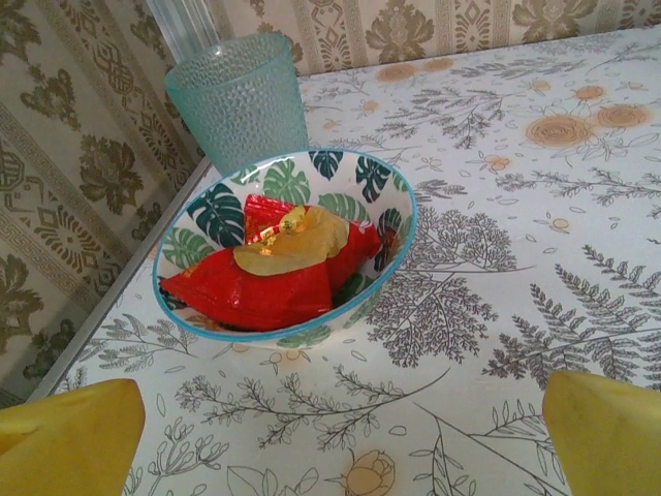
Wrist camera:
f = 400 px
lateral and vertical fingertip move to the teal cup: left by 2.1 in, up by 2.0 in
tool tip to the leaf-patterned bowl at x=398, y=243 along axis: 3.3 in
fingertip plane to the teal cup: 6.2 in
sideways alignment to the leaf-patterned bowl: right by 1.0 in
